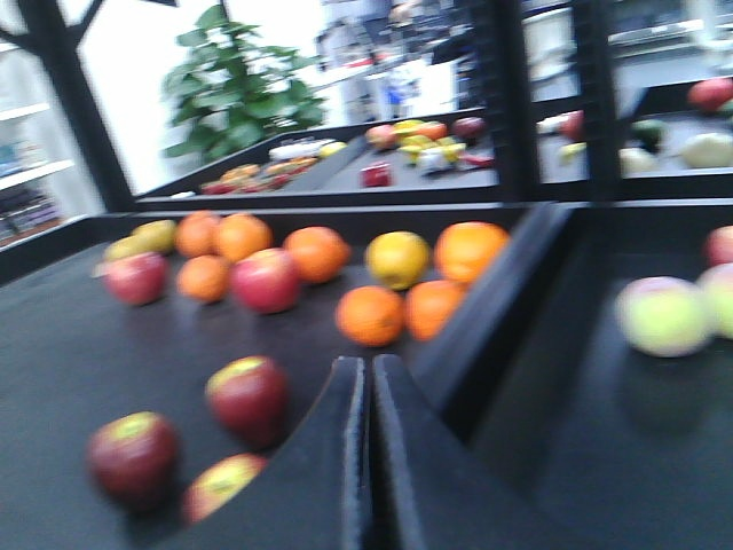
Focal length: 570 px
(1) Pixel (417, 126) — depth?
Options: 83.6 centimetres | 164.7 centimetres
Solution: 164.7 centimetres
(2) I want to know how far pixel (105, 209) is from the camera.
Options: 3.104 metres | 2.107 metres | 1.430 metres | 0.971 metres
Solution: 1.430 metres
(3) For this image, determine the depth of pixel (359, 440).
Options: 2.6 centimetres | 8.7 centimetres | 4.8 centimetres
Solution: 8.7 centimetres
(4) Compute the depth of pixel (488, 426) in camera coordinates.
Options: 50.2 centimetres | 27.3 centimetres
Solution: 50.2 centimetres
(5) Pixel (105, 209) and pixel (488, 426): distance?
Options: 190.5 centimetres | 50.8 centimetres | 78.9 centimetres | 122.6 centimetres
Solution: 122.6 centimetres
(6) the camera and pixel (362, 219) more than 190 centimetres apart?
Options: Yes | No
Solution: No
